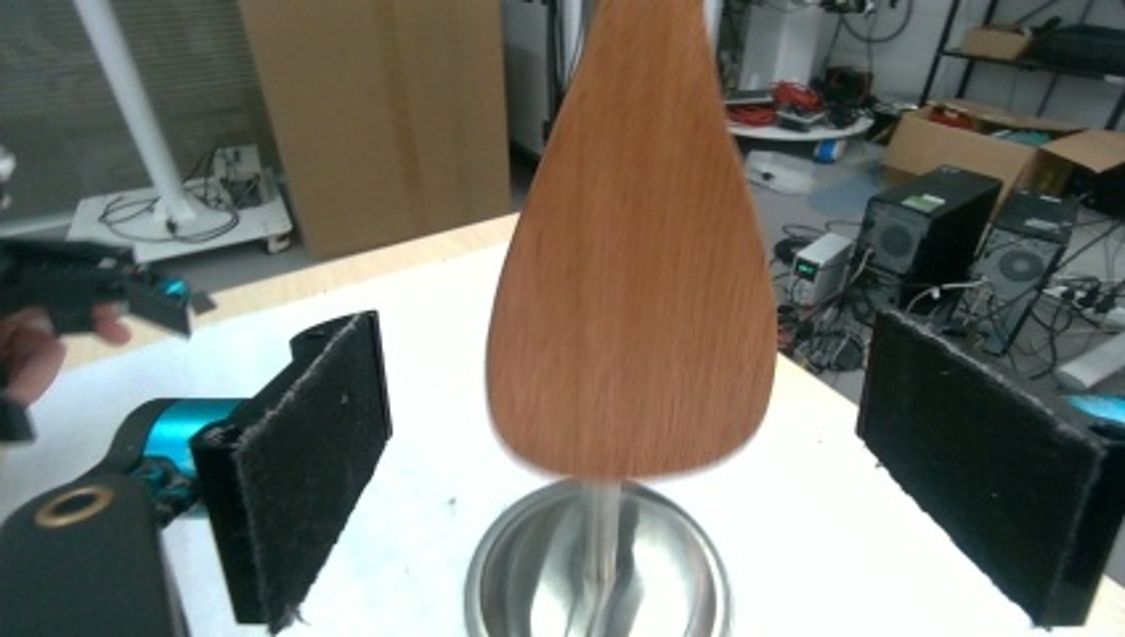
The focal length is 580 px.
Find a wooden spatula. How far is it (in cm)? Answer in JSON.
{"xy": [635, 330], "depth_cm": 13.3}
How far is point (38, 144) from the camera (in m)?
2.085
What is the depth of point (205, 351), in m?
0.504
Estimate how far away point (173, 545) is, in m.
0.346
